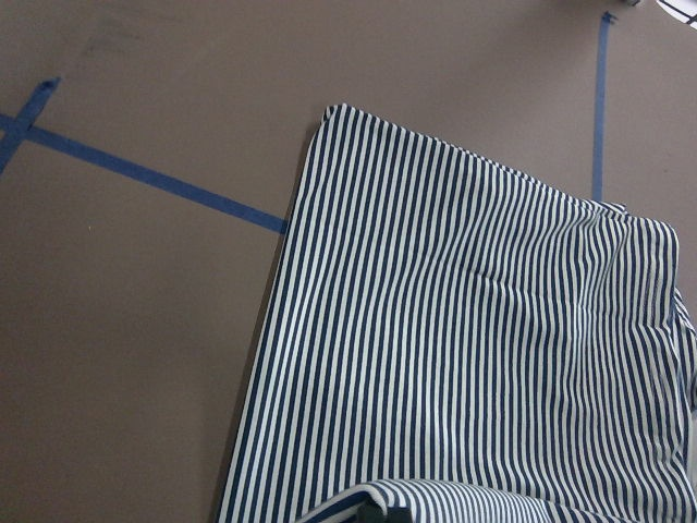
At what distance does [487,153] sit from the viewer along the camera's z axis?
401 mm

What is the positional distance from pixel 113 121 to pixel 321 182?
0.136 m

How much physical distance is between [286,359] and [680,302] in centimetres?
32.0

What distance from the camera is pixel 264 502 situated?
266 mm

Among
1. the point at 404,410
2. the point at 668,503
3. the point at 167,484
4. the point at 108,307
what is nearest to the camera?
the point at 167,484

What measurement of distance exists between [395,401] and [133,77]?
26.8 cm

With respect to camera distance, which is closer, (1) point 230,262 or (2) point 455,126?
(1) point 230,262

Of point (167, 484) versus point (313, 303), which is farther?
point (313, 303)

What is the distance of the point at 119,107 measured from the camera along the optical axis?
322 millimetres

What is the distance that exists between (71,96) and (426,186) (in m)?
0.237

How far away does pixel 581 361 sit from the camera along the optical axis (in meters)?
0.355

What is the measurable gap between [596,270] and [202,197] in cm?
29.1

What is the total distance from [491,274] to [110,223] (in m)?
0.249

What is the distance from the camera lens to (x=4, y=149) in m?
0.292

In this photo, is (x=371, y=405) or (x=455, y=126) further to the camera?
(x=455, y=126)

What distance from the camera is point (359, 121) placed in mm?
362

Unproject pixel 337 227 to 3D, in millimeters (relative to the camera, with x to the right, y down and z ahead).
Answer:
(-8, -24, 332)

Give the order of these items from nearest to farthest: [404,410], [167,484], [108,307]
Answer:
[167,484] < [108,307] < [404,410]

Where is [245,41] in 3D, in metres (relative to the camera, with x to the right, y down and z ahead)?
(-0.075, -0.162, 0.369)

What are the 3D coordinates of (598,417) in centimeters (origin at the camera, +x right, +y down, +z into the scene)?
(16.9, 10.4, 34.3)

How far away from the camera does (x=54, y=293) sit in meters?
0.274

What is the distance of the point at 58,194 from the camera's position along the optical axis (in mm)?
292

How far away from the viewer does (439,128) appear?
1.295 feet
